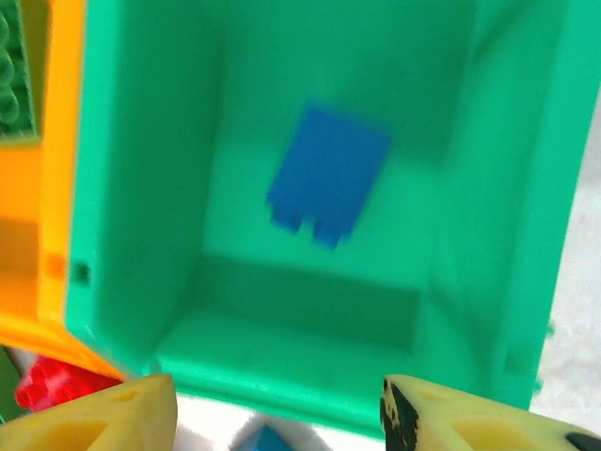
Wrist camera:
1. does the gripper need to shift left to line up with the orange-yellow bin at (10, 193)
Yep.
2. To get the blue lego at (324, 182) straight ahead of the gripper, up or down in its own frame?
Up.
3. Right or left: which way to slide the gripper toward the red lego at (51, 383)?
Left.
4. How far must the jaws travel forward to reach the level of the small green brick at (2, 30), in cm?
~12.8 centimetres.
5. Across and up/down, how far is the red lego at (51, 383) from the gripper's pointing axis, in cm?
Left 10.7 centimetres / down 7.1 centimetres.
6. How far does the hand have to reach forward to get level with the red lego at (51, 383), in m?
~0.073 metres.
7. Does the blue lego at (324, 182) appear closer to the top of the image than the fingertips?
Yep.
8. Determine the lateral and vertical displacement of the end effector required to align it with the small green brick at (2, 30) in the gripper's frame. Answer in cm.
Left 12.0 centimetres / up 8.0 centimetres.
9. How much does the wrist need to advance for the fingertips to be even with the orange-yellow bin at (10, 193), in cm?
~12.3 centimetres.
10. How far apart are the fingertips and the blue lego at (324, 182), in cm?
~7.3 centimetres.
